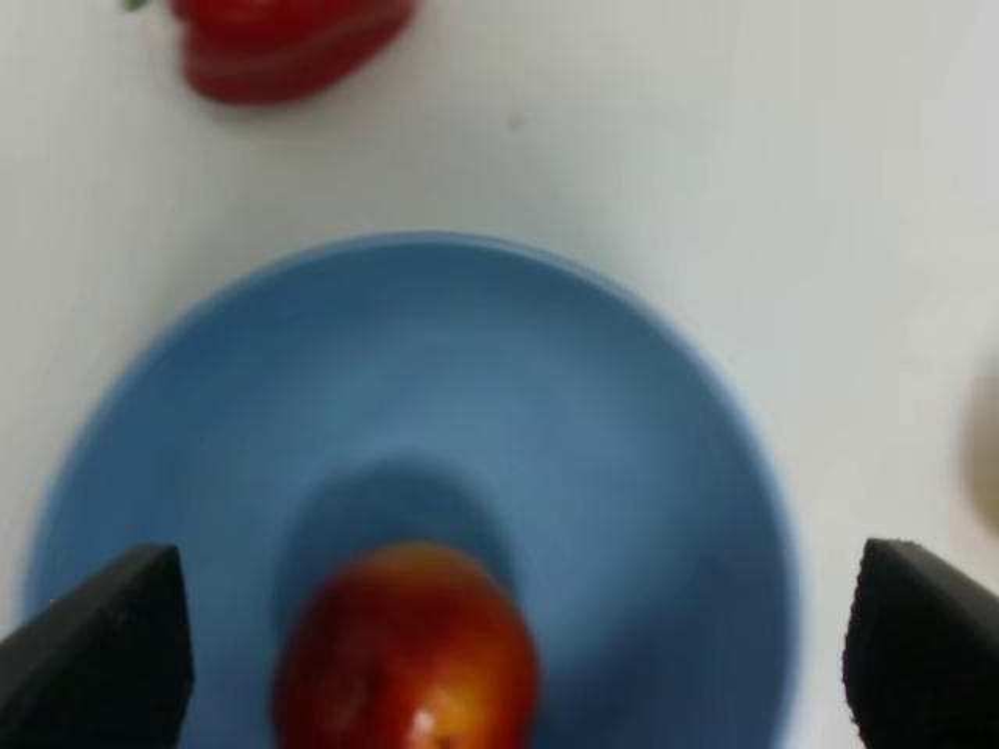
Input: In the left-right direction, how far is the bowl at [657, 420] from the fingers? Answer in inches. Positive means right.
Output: 1.9
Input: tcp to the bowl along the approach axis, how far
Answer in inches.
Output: 6.0
